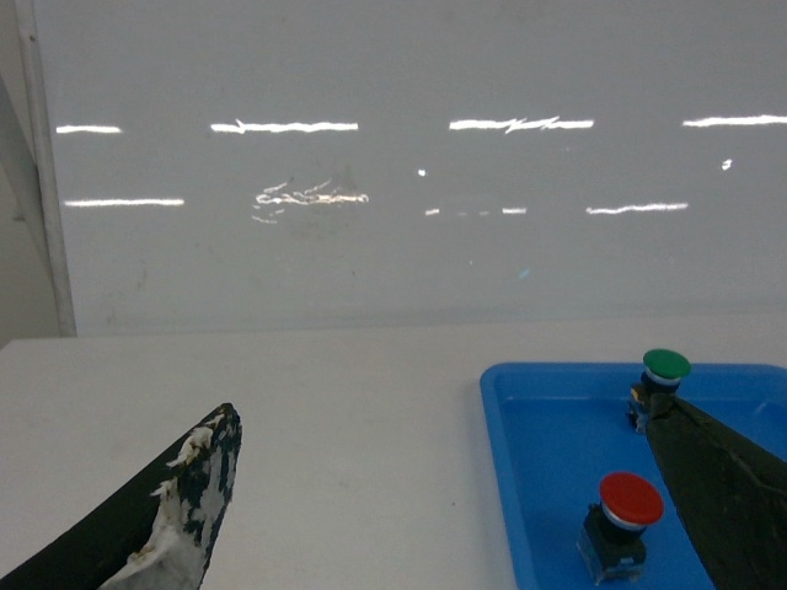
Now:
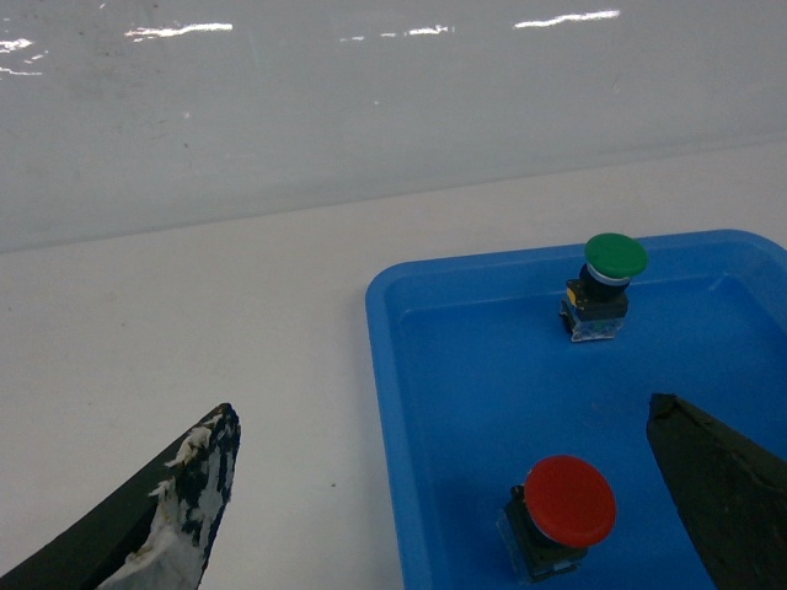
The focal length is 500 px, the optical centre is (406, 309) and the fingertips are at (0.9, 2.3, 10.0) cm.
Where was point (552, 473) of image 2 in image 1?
[619, 482]
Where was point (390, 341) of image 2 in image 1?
[500, 410]
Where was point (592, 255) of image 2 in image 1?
[648, 361]
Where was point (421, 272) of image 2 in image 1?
[521, 369]
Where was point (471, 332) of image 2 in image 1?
[558, 418]
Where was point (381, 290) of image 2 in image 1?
[491, 378]
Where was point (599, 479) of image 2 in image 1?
[652, 490]
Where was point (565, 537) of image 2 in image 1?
[627, 519]
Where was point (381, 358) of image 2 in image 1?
[495, 419]
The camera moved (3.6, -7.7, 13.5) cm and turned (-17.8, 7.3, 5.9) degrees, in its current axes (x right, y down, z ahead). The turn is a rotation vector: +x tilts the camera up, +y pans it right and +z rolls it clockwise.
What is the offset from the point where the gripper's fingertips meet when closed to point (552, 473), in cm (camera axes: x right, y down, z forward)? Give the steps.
Match in image 1: (619, 482)
Lens distortion: small
Corrected for the turn = (619, 482) rotated by (17.8, -7.3, -5.9) degrees = (546, 299)
Disparity in y = 299 - 473 = -174 px
Pixels from centre = 299 - 309 = -10 px
Depth = (focal length × move down - pixels from centre × move ahead) / disparity = (500 × (-7.7) - (-10) × 13.5) / (-174) = (-3850 - (-135)) / (-174) = -3715 / (-174) = 21.4 cm
Right of the camera = (x - centre x) × depth / focal length = (552 - 406) × 21.4 / 500 = 6.2 cm
Down from the camera = (y - centre y) × depth / focal length = (473 - 309) × 21.4 / 500 = 7.0 cm
Offset = (right, down, depth) - fingertips = (6.2, 7.0, 21.4) - (0.9, 2.3, 10.0) = (5.3, 4.7, 11.4) cm
Is that point where the fingertips would close? no
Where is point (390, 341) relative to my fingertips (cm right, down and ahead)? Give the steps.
Match in image 1: (500, 410)
Lens distortion: small
Corrected for the turn = (500, 410) rotated by (17.8, -7.3, -5.9) degrees = (436, 246)
Disparity in y = 246 - 341 = -95 px
Pixels from centre = 246 - 309 = -63 px
Depth = (focal length × move down - pixels from centre × move ahead) / disparity = (500 × (-7.7) - (-63) × 13.5) / (-95) = (-3850 - (-850.5)) / (-95) = -2999.5 / (-95) = 31.6 cm
Right of the camera = (x - centre x) × depth / focal length = (390 - 406) × 31.6 / 500 = -1.0 cm
Down from the camera = (y - centre y) × depth / focal length = (341 - 309) × 31.6 / 500 = 2.0 cm
Offset = (right, down, depth) - fingertips = (-1.0, 2.0, 31.6) - (0.9, 2.3, 10.0) = (-1.9, -0.3, 21.6) cm
Is that point where the fingertips would close? no
